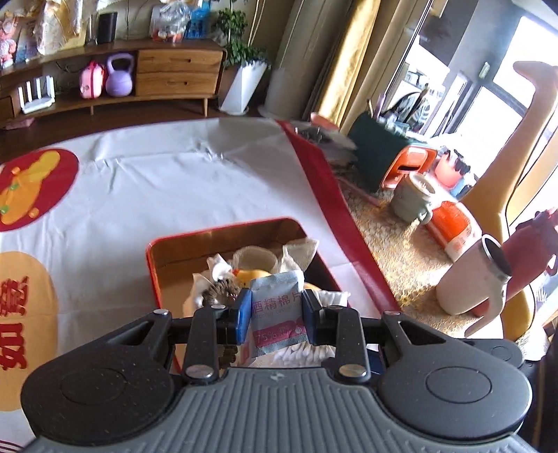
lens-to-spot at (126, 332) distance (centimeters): 7
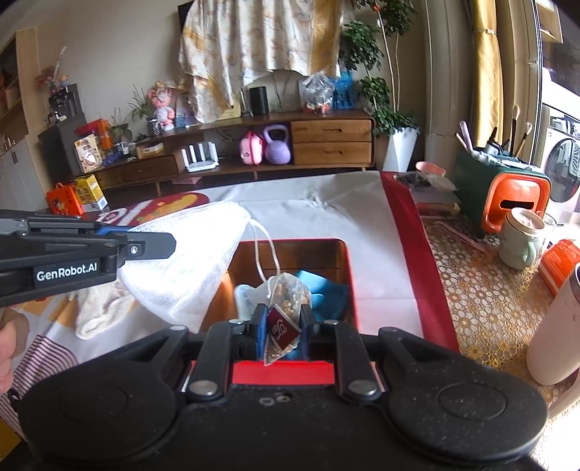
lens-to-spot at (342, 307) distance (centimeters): 30
